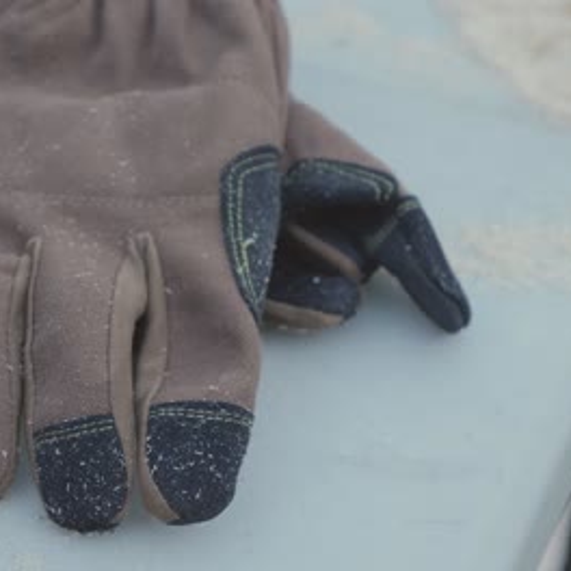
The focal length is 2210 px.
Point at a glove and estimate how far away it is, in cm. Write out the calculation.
Pixel: (351, 234)
Edge pixels: (288, 117), (450, 332)
Size in the image = sqrt((450 - 288)^2 + (332 - 117)^2) = 269 px
Real size ≈ 8.4 cm
Depth = focal length * real size / size in the image = 2210 * 8.4 / 269 = 69.0 cm
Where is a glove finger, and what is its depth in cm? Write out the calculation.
Pixel: (193, 379)
Edge pixels: (193, 522), (197, 228)
Size in the image = sqrt((197 - 193)^2 + (522 - 228)^2) = 294 px
Real size ≈ 8.4 cm
Depth = focal length * real size / size in the image = 2210 * 8.4 / 294 = 63.1 cm
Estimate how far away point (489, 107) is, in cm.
78.9
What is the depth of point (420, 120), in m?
0.781
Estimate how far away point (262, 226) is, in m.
0.670
